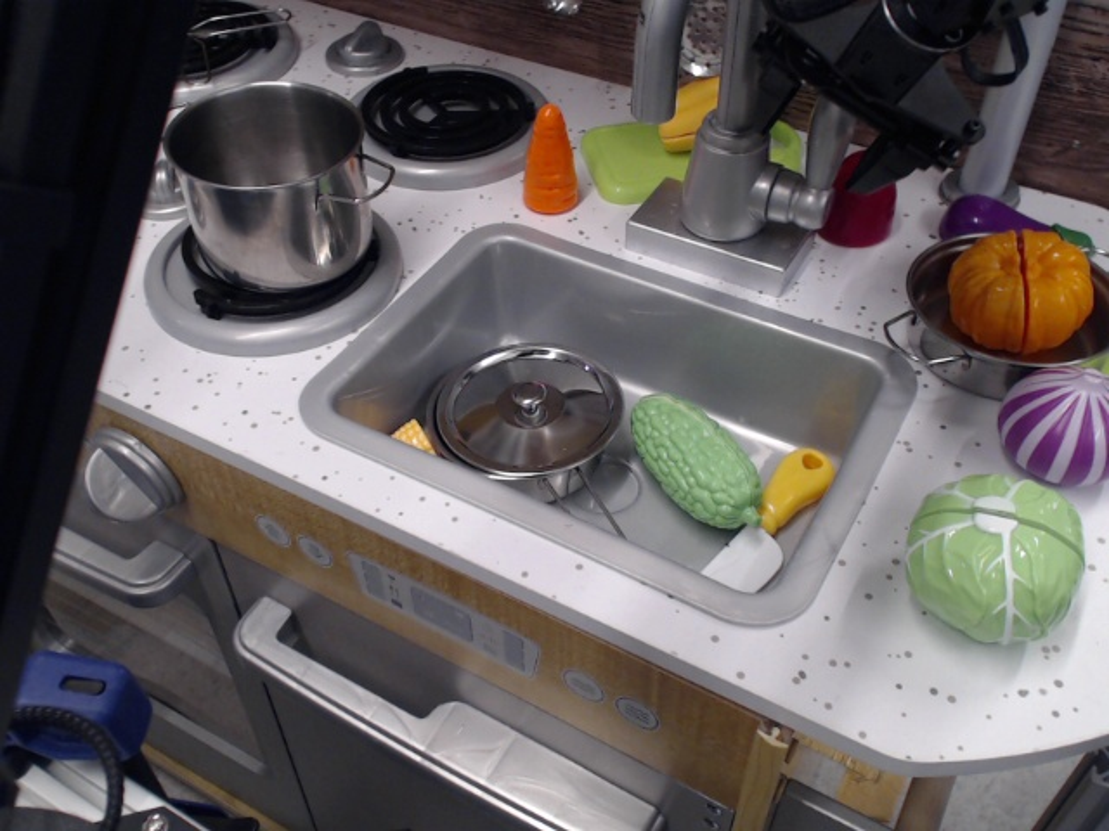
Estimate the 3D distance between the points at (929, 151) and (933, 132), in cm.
0.8
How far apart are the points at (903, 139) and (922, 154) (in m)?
0.011
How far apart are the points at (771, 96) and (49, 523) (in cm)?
39.4
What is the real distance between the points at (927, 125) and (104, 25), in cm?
39.5
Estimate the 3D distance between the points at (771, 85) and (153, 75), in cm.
37.5
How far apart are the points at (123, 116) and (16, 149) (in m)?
0.016
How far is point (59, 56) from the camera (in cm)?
14.2
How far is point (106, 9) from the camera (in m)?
0.144
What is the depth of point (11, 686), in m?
0.195
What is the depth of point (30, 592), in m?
0.187
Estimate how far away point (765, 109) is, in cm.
50.0
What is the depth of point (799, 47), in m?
0.462
